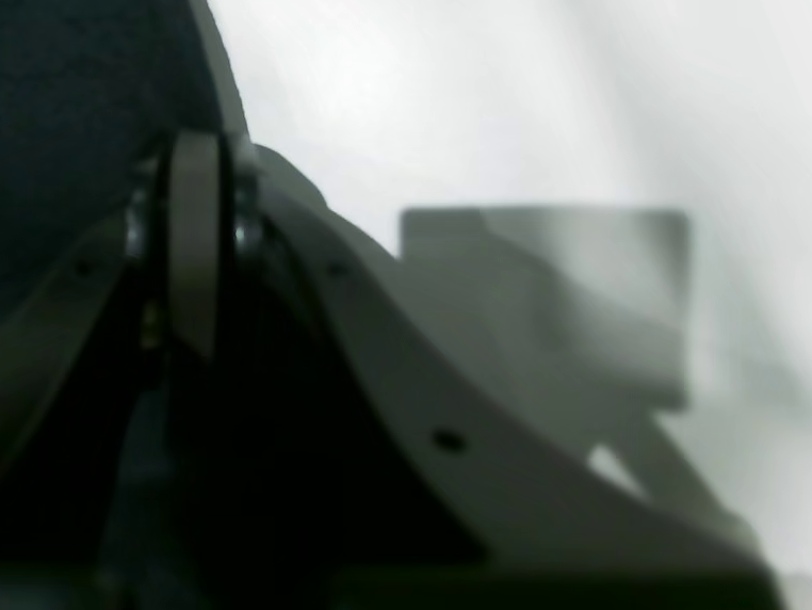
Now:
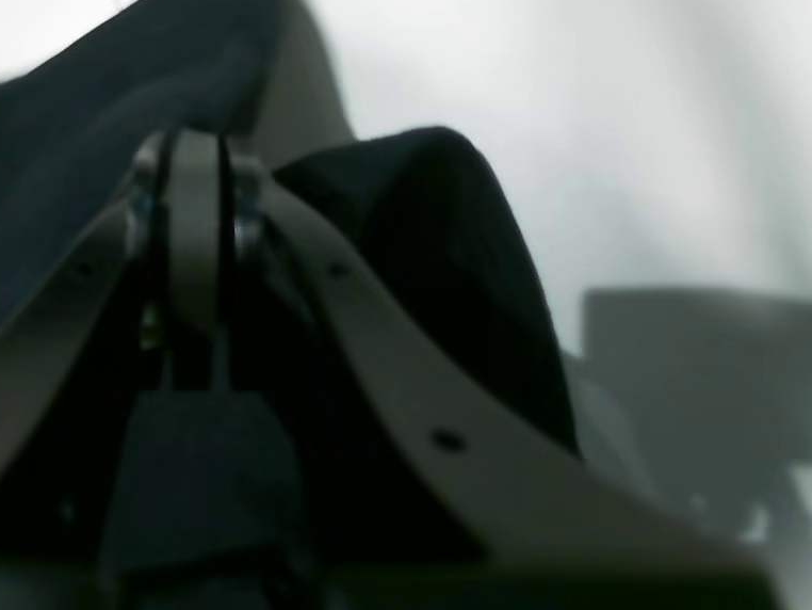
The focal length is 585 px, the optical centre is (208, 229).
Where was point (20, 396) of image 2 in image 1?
on the gripper
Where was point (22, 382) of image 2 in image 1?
on the gripper
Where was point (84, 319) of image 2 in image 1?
on the gripper
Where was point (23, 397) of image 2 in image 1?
on the gripper
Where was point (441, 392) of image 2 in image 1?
on the gripper
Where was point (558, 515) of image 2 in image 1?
on the gripper
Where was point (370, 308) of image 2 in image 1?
on the gripper
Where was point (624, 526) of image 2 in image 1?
on the gripper
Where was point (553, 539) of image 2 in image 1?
on the gripper
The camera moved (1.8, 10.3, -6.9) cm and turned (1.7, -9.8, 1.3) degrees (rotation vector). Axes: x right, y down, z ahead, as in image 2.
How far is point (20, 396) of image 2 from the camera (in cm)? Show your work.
Match in image 1: it moves with the camera, so can't triangulate
Depth by eye ≈ 6.3 cm
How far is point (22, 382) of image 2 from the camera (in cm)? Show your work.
Match in image 1: it moves with the camera, so can't triangulate
Depth by eye ≈ 6.5 cm
